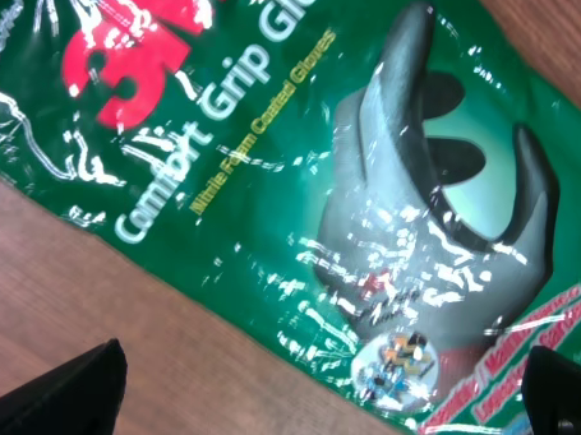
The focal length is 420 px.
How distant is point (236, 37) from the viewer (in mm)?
120

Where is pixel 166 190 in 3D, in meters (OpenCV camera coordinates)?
(-0.038, -0.008, 0.132)

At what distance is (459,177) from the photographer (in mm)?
127

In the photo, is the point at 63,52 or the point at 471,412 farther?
the point at 471,412

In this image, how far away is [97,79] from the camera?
0.12 metres

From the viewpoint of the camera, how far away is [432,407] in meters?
0.15

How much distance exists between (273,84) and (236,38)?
0.02 m

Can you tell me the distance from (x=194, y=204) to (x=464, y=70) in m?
0.09

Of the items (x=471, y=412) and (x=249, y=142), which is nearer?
(x=249, y=142)

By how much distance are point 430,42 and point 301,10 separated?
0.129 ft

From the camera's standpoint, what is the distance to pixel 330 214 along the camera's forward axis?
13.1 centimetres

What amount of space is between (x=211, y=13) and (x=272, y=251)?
0.07 metres

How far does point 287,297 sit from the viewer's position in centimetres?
14.2

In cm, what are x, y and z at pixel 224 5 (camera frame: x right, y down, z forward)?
(-1.9, -6.0, 11.8)

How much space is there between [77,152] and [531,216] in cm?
14.7

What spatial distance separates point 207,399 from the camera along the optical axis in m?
0.17

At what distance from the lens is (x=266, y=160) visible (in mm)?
129

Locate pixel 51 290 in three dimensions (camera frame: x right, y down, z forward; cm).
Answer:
(-8.7, 2.7, 15.9)

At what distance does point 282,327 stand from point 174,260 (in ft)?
0.14

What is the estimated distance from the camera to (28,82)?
0.422 feet

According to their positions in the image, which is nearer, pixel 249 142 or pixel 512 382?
pixel 249 142
